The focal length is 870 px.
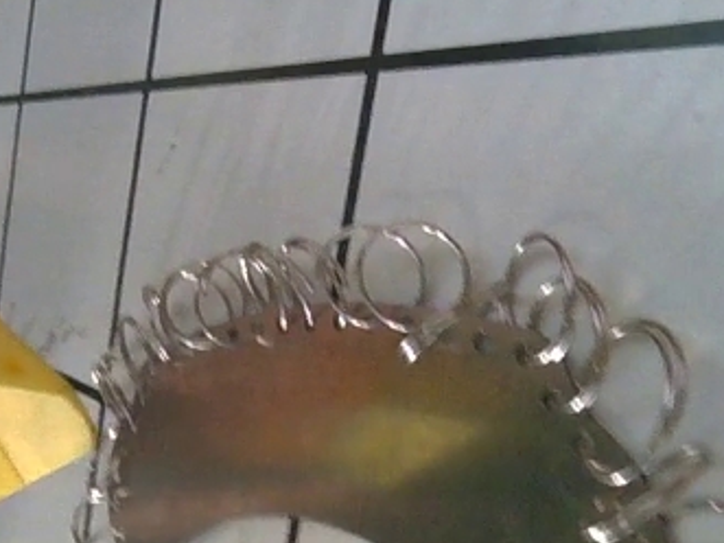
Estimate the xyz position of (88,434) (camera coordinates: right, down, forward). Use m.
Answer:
(-0.051, 0.030, 0.154)

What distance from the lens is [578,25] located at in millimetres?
166

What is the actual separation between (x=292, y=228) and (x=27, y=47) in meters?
0.191

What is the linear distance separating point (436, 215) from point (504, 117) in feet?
0.076

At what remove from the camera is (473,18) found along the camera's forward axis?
0.183 m

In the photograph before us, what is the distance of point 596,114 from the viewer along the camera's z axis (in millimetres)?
161

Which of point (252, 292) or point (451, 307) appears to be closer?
point (451, 307)

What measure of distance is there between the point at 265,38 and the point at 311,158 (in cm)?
4.0

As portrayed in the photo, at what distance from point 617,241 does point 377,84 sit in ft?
0.233

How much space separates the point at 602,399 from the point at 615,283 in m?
0.020

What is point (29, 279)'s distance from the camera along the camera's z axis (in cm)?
32.3

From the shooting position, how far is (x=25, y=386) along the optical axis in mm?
148

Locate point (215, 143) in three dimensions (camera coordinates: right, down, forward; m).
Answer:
(-0.041, -0.035, 0.243)

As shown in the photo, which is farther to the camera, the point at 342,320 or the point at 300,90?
the point at 300,90

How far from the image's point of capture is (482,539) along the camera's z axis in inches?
6.42

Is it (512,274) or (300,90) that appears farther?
(300,90)

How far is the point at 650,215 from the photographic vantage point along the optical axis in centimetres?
15.1

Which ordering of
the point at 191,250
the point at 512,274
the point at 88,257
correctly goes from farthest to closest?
the point at 88,257
the point at 191,250
the point at 512,274

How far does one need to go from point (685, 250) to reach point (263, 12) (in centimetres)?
13.3

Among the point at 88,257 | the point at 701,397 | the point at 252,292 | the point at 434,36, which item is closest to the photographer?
the point at 701,397

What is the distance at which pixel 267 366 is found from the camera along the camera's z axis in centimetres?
21.1

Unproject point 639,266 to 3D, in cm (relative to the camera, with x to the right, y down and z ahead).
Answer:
(4.5, 0.0, 15.1)

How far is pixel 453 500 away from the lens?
0.169 meters
